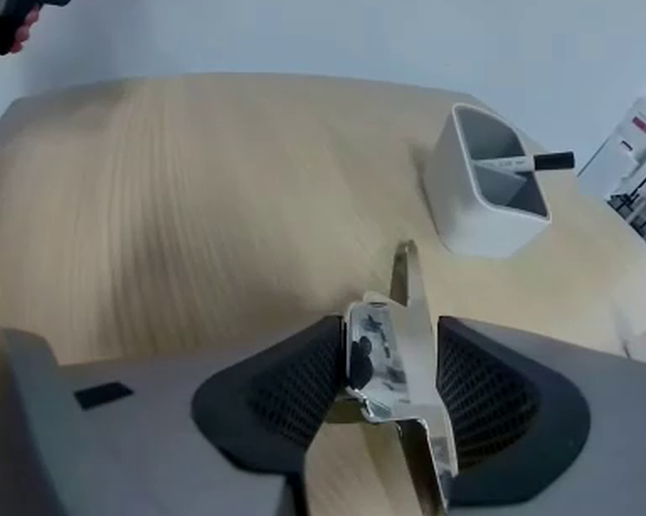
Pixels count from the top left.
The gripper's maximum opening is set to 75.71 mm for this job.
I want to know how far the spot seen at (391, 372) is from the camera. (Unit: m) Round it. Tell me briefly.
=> It's about 0.11 m away.
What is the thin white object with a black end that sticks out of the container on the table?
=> A marker pen
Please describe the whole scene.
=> A gripper with black textured fingers holds a shiny metallic object above a light wood-grain table. A white divided container with a marker in it stands on the table to the right. Part of another dark device and some fingers show at the top left, against a pale background.
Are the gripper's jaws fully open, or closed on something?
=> Closed on something
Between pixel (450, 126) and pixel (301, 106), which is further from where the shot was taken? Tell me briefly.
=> Pixel (301, 106) is deeper.
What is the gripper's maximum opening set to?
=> 75.71 mm
